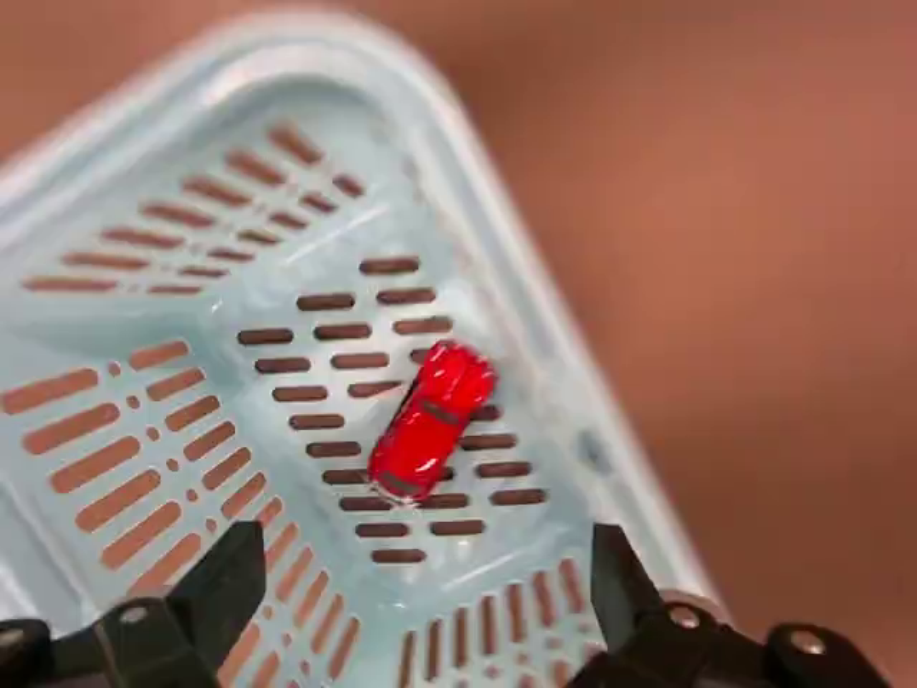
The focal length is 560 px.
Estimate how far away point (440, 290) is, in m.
0.334
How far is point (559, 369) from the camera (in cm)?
17.6
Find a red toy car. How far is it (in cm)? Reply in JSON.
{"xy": [456, 379], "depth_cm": 32.3}
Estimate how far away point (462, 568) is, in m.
0.369
